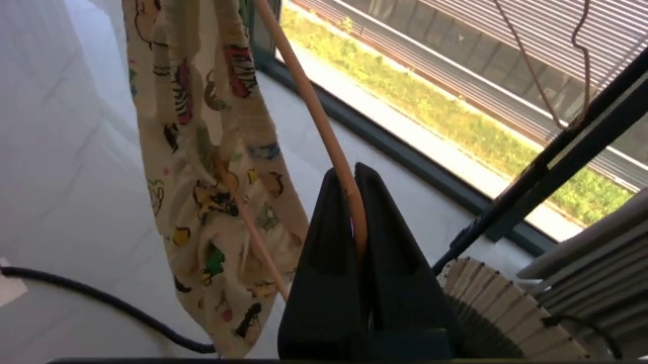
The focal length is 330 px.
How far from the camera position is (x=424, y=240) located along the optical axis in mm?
1157

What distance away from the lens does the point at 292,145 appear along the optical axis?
132.6cm

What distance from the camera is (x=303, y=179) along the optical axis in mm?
1240
